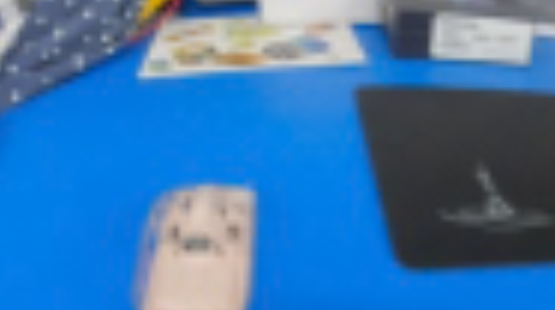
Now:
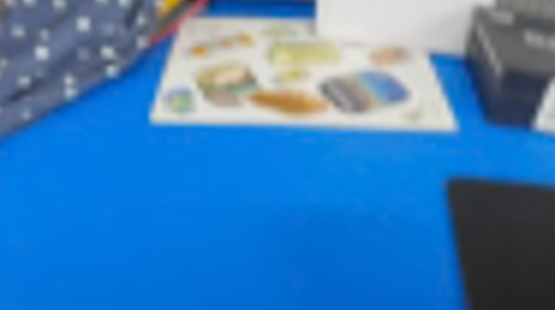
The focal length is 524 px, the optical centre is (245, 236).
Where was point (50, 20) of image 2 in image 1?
[63, 12]
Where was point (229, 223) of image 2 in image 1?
[194, 122]
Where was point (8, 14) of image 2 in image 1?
[34, 7]
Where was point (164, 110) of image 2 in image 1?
[147, 70]
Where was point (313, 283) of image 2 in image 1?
[252, 146]
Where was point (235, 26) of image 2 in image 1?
[201, 22]
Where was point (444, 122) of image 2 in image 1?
[357, 58]
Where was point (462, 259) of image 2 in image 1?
[364, 126]
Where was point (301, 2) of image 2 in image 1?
[250, 3]
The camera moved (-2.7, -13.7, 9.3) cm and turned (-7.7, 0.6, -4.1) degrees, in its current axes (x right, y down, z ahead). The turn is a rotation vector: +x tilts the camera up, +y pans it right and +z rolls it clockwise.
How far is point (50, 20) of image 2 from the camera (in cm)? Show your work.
Same point in image 1: (63, 12)
Lens distortion: too large to triangulate
Depth ≈ 32.0 cm
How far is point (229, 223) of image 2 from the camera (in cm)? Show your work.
Same point in image 1: (194, 122)
Lens distortion: small
With the camera's turn undone = (194, 122) rotated by (7.7, -0.6, 4.1) degrees = (198, 42)
Disparity in y = 42 - 223 = -181 px
Pixels from centre = 42 - 236 = -194 px
Depth = (focal length · move down - pixels from centre · move ahead) / disparity = (524 · (-13.7) - (-194) · 9.3) / (-181) = (-7178.8 - (-1804.2)) / (-181) = -5374.6 / (-181) = 29.7 cm
